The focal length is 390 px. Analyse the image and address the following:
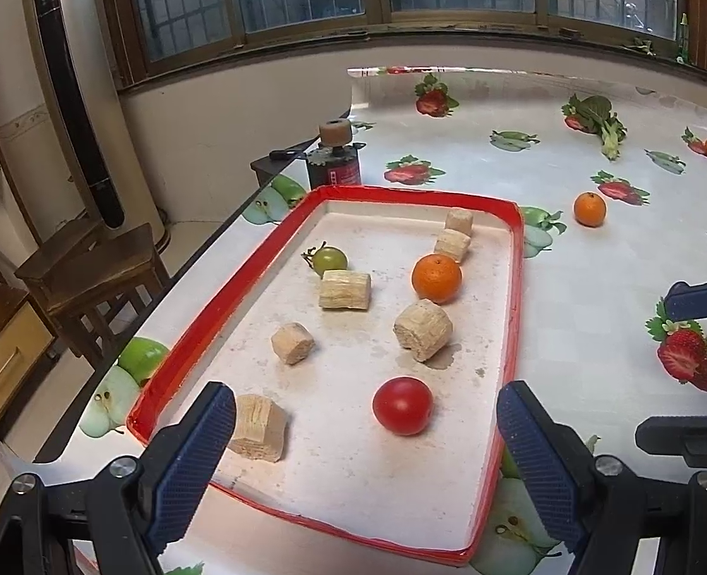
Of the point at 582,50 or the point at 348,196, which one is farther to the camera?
the point at 582,50

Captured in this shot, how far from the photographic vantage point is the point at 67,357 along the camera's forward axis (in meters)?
1.357

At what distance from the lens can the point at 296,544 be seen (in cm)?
16.4

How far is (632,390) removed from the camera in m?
0.199

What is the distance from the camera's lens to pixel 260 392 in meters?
0.240

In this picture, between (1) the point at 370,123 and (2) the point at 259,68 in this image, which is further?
(2) the point at 259,68

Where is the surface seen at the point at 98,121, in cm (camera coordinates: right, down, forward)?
(-120.1, -76.9, 141.8)

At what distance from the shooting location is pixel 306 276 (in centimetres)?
33.0

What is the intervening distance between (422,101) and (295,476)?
0.638 meters

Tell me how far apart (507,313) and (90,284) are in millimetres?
1085

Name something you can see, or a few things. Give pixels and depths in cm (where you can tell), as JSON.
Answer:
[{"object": "red tomato", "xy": [402, 406], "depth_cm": 19.3}, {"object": "fruit-print cloth", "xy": [606, 272], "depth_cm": 28.6}, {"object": "dark red can", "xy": [335, 164], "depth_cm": 38.9}, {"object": "red-rimmed tray", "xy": [510, 309]}, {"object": "green tomato", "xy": [330, 259], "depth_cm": 31.0}]

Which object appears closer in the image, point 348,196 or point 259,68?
point 348,196

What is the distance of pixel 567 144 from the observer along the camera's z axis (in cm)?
50.3

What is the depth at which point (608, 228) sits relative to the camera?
1.091 feet

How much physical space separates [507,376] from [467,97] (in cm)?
57.5

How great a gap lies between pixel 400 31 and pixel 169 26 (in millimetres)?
1296

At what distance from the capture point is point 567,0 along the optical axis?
1056 mm

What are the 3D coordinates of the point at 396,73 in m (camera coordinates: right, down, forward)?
(0.068, -0.347, 0.564)
